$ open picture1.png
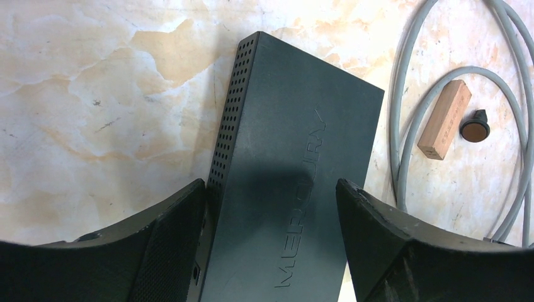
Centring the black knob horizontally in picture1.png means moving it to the left.
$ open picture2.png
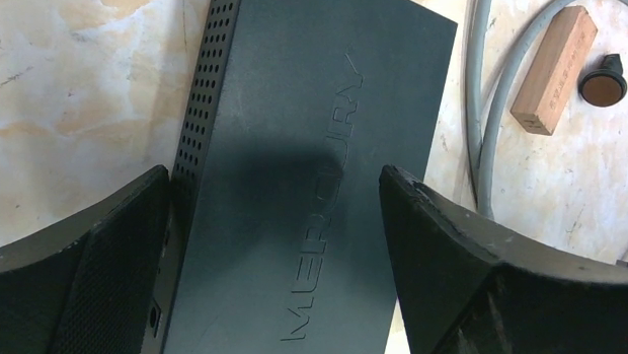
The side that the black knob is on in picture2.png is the right.
